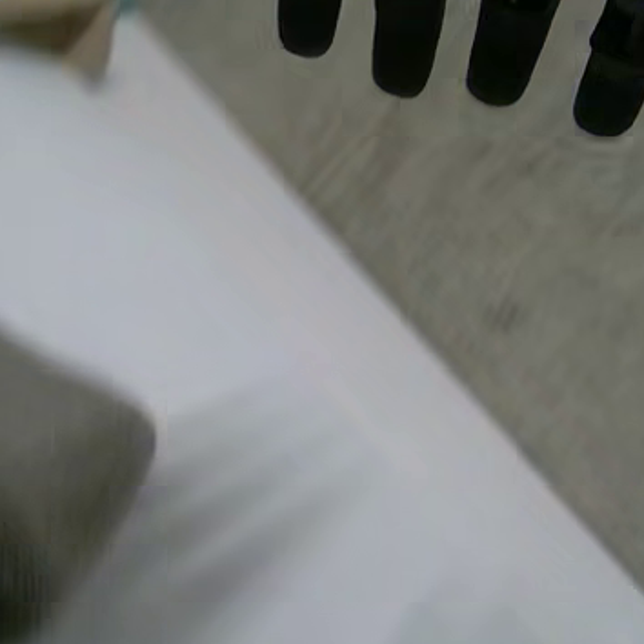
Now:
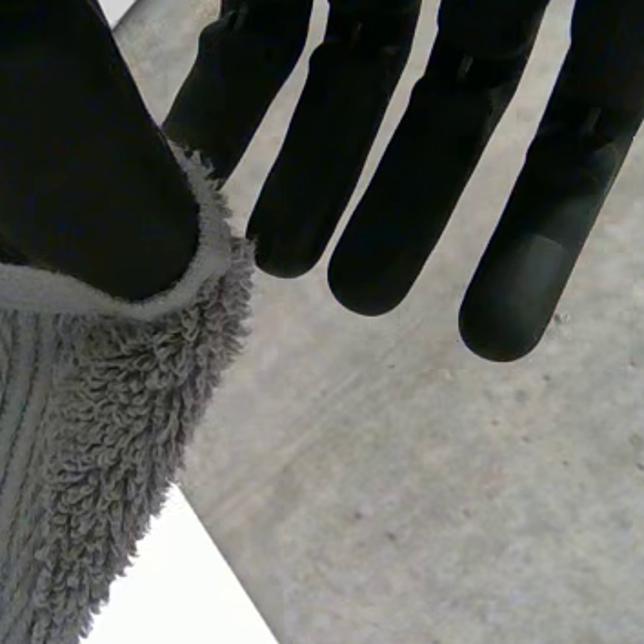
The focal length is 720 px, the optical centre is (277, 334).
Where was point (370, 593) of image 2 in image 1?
[507, 241]
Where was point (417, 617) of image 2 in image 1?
[568, 258]
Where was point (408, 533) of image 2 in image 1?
[552, 158]
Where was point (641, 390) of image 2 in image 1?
out of view
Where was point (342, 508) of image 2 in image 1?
[465, 145]
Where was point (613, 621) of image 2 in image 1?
out of view
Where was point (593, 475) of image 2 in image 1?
out of view
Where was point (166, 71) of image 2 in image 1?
out of view
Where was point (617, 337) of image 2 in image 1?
out of view
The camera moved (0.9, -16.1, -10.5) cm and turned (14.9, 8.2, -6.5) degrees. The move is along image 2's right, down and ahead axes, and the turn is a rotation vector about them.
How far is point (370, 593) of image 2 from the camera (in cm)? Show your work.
Same point in image 1: (507, 241)
Lens distortion: small
Corrected for the turn = (507, 241) rotated by (-14.9, -8.2, 6.5) degrees = (396, 449)
Shift in y = 449 - 593 = -144 px
Pixels from centre = 449 - 334 = 115 px
Depth = (focal length × move down - pixels from centre × move ahead) / shift = (720 × (-16.1) - 115 × (-10.5)) / (-144) = (-11592 - (-1207.5)) / (-144) = -10384.5 / (-144) = 72.1 cm
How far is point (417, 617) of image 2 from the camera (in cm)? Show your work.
Same point in image 1: (568, 258)
Lens distortion: small
Corrected for the turn = (568, 258) rotated by (-14.9, -8.2, 6.5) degrees = (452, 472)
Shift in y = 472 - 617 = -145 px
Pixels from centre = 472 - 334 = 138 px
Depth = (focal length × move down - pixels from centre × move ahead) / shift = (720 × (-16.1) - 138 × (-10.5)) / (-145) = (-11592 - (-1449)) / (-145) = -10143 / (-145) = 70.0 cm
